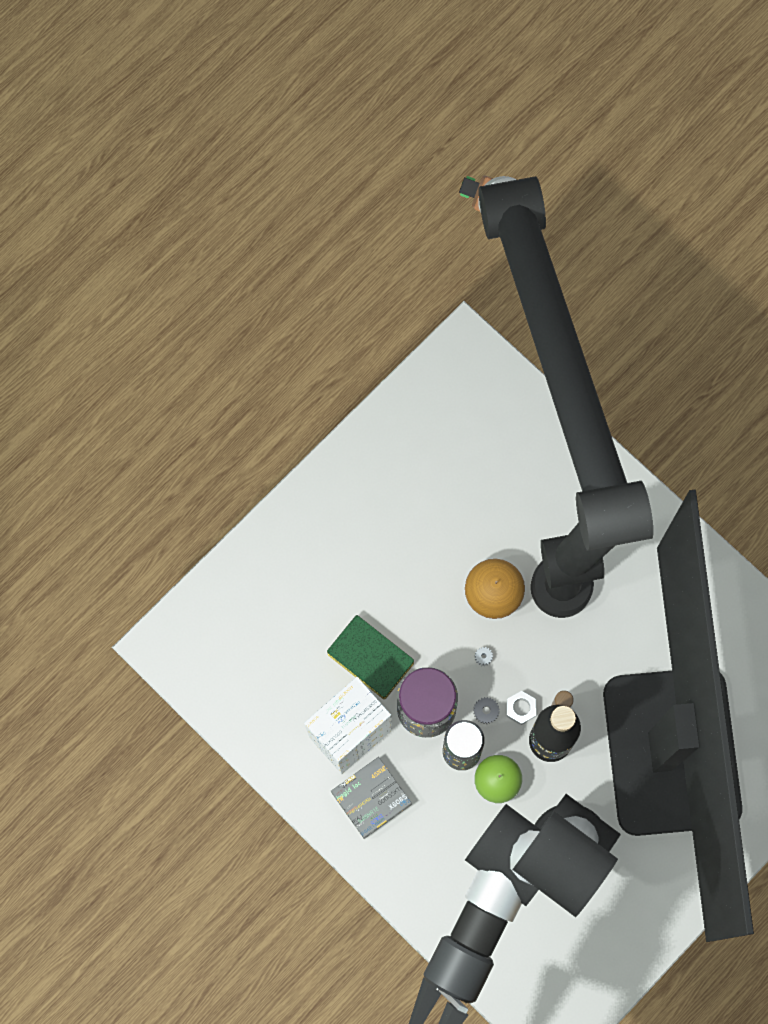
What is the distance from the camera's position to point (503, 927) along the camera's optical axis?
7.637 ft

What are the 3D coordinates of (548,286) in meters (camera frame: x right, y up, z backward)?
(0.193, 0.264, -2.373)

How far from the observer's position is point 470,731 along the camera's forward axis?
2.652 metres

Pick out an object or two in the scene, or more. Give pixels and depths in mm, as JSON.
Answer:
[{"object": "gear", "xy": [483, 660], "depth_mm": 2794}, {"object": "box", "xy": [349, 725], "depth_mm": 2632}]

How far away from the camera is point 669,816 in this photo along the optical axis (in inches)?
108.15

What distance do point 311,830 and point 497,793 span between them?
26.1cm

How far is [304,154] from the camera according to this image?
143.58 inches

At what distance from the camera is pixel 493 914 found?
2318 mm

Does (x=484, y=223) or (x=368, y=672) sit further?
(x=368, y=672)

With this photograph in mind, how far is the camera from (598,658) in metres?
2.808

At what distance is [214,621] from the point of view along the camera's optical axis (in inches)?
111.25

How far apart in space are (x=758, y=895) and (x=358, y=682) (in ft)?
3.383

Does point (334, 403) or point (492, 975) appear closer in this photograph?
point (492, 975)

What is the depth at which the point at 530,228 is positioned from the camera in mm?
2432

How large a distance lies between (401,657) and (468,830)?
0.252 metres

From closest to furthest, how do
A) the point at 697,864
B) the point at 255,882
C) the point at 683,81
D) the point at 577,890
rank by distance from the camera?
the point at 577,890 → the point at 697,864 → the point at 255,882 → the point at 683,81

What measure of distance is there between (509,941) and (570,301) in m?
1.288

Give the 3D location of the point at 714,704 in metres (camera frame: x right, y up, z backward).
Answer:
(0.386, -0.225, -2.365)
